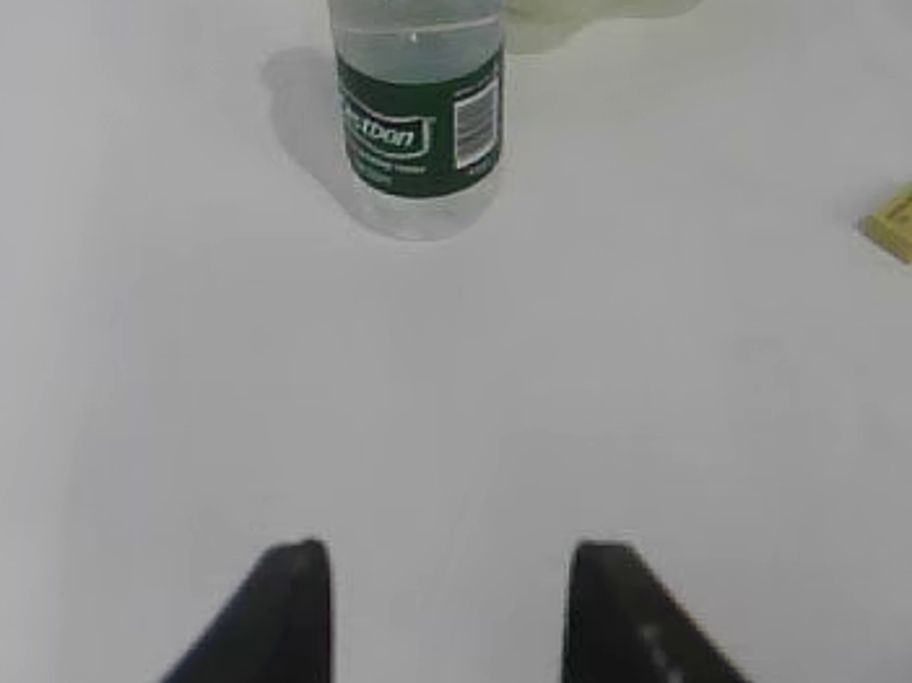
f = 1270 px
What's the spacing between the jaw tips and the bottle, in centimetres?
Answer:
30.3 cm.
